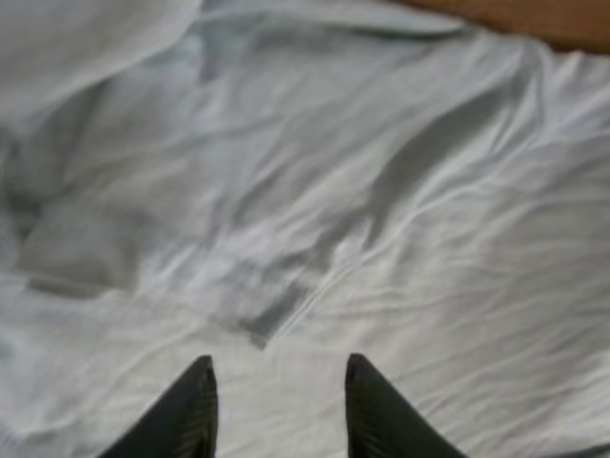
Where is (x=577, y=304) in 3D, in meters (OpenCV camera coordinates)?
(0.131, 0.036, 0.204)

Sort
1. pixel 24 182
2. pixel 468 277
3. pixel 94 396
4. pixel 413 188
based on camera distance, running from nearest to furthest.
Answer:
pixel 24 182, pixel 94 396, pixel 413 188, pixel 468 277

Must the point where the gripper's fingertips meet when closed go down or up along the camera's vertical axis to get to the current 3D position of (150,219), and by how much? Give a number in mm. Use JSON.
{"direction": "up", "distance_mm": 37}

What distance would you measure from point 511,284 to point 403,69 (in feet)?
0.349

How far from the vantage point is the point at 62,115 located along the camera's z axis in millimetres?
106

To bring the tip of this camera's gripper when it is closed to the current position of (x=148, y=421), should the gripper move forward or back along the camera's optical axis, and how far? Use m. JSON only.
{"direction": "back", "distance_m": 0.032}

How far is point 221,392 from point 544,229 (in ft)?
0.489

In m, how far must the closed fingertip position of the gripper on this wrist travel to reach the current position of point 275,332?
0.053

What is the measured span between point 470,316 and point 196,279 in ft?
0.388

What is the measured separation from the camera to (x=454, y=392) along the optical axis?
0.623ft

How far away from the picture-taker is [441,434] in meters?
0.195

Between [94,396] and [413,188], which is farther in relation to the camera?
[413,188]

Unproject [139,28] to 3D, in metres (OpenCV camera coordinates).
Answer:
(-0.044, -0.053, 0.107)

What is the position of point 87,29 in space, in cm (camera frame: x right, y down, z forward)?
(-5.6, -5.1, 10.2)

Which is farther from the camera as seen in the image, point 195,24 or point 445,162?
point 445,162

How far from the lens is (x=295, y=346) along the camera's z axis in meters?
0.152

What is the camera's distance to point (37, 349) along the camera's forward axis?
0.391ft

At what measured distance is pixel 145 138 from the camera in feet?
0.376

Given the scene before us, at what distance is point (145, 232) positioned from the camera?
0.122m

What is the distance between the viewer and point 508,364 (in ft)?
0.650

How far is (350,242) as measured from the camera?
148 mm

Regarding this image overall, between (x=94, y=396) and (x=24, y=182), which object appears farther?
(x=94, y=396)

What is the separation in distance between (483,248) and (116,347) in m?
0.143

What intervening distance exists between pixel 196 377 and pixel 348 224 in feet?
0.269

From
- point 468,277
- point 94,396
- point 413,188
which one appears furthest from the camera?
point 468,277

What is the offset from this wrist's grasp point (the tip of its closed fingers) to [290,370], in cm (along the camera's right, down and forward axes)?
(0.0, 1.9, 5.9)

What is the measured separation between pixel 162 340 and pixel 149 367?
1.0cm
